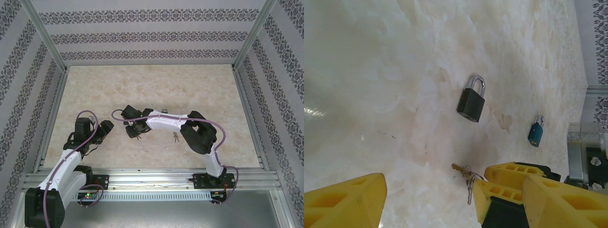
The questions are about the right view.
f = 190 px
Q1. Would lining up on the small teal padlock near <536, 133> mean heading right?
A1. Yep

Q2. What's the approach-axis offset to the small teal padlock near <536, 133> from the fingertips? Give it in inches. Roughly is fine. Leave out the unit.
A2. 9

